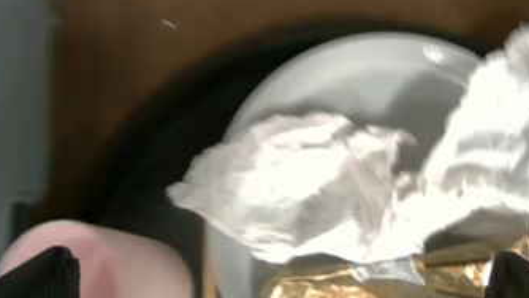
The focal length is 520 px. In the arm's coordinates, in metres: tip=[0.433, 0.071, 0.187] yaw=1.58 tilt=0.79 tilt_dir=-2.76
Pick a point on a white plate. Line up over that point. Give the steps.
White plate: at (380, 78)
Where the gripper would land: (393, 259)
Gap right in the picture ≈ -0.008 m
Gap up in the picture ≈ 0.096 m
Picture right, in the arm's axes = (cos(yaw), sin(yaw)) = (cos(1.58), sin(1.58)) = (-0.009, 1.000)
Picture up, in the arm's axes = (-sin(yaw), cos(yaw)) = (-1.000, -0.009)
Move = gap right * picture right + gap up * picture up = -0.008 * (-0.009, 1.000) + 0.096 * (-1.000, -0.009) = (-0.096, -0.009) m
New position = tip + move = (0.433, 0.071) + (-0.096, -0.009) = (0.337, 0.062) m
Distance to move = sqrt((-0.096)^2 + (-0.009)^2) = 0.096 m
Lined up already (within 0.02 m)? 0.096 >= 0.02, so no
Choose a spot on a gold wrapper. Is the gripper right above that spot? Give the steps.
Gold wrapper: at (439, 278)
Where the gripper would land: (393, 259)
Gap right in the picture ≈ 0.019 m
Gap up in the picture ≈ -0.008 m
Picture right, in the arm's axes = (cos(yaw), sin(yaw)) = (cos(1.58), sin(1.58)) = (-0.009, 1.000)
Picture up, in the arm's axes = (-sin(yaw), cos(yaw)) = (-1.000, -0.009)
Move = gap right * picture right + gap up * picture up = 0.019 * (-0.009, 1.000) + (-0.008) * (-1.000, -0.009) = (0.008, 0.019) m
New position = tip + move = (0.433, 0.071) + (0.008, 0.019) = (0.441, 0.090) m
Distance to move = sqrt(0.008^2 + 0.019^2) = 0.021 m
Lined up (within 0.02 m)? 0.021 >= 0.02, so no
